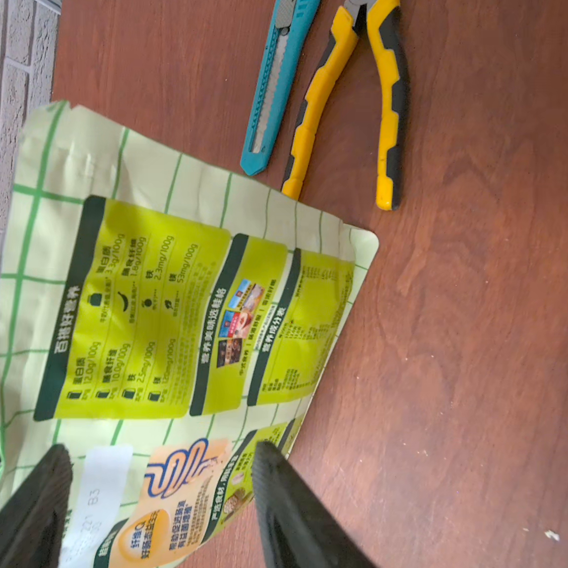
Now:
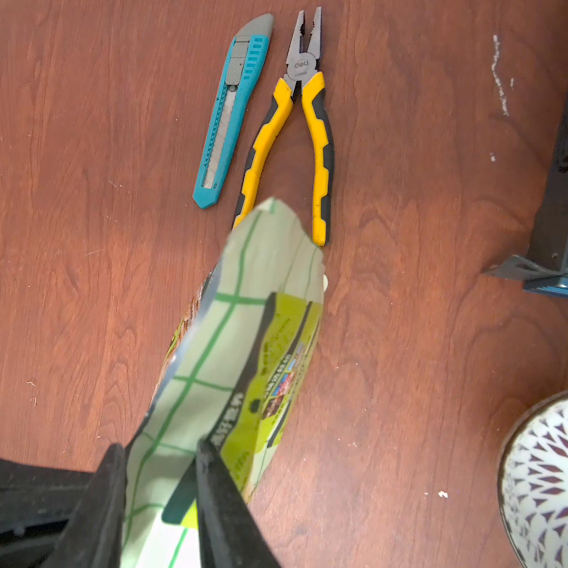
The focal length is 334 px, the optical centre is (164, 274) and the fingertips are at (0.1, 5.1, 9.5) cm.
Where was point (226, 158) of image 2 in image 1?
[276, 116]
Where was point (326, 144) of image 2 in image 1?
[396, 80]
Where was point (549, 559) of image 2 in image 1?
out of view
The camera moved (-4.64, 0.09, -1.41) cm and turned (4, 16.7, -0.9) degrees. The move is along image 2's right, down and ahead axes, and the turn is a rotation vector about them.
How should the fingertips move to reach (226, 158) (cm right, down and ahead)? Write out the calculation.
Same point in image 1: (276, 116)
Lens distortion: small
Corrected for the turn = (276, 116) rotated by (-4, -16.7, 0.9) degrees = (175, 152)
Disparity in x = 175 - 226 = -51 px
Pixels from centre = 175 - 164 = 11 px
Depth = (focal length * move right - pixels from centre * move ahead) / disparity = (334 * (-4.64) - 11 * (-1.41)) / (-51) = (-1549.76 - (-15.51)) / (-51) = -1534.25 / (-51) = 30.1 cm
Right of the camera: about 5.6 cm
Down from the camera: about -9.6 cm
Offset = (right, down, depth) - fingertips = (5.6, -9.6, 30.1) - (0.1, 5.1, 9.5) = (5.5, -14.7, 20.6) cm
Would the fingertips close on that exact spot? no
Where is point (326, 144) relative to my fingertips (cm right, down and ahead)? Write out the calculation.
Same point in image 1: (396, 80)
Lens distortion: small
Corrected for the turn = (396, 80) rotated by (-4, -16.7, 0.9) degrees = (270, 136)
Disparity in x = 270 - 326 = -56 px
Pixels from centre = 270 - 164 = 106 px
Depth = (focal length * move right - pixels from centre * move ahead) / disparity = (334 * (-4.64) - 106 * (-1.41)) / (-56) = (-1549.76 - (-149.46)) / (-56) = -1400.3 / (-56) = 25.0 cm
Right of the camera: about 12.2 cm
Down from the camera: about -9.1 cm
Offset = (right, down, depth) - fingertips = (12.2, -9.1, 25.0) - (0.1, 5.1, 9.5) = (12.1, -14.2, 15.5) cm
Would the fingertips close on that exact spot? no
